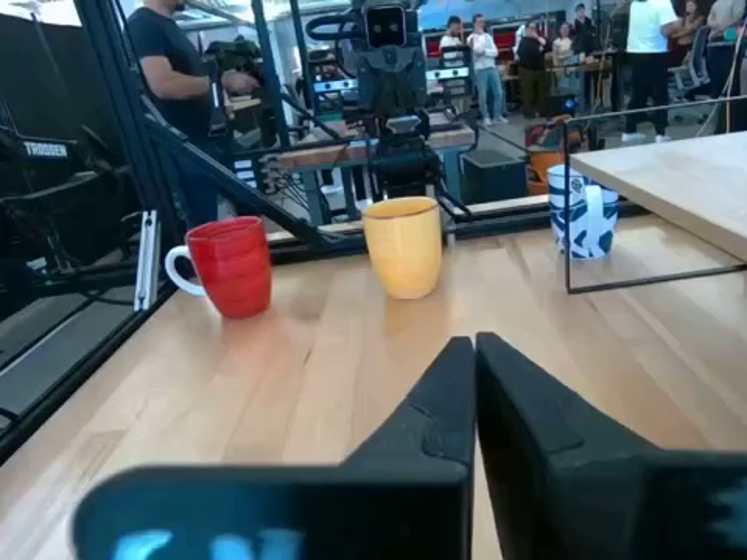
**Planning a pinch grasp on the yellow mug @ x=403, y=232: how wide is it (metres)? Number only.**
0.079

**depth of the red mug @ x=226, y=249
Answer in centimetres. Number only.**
55.7

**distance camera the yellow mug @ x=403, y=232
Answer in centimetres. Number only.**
53.6

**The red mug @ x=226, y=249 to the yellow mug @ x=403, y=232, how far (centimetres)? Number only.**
19.7

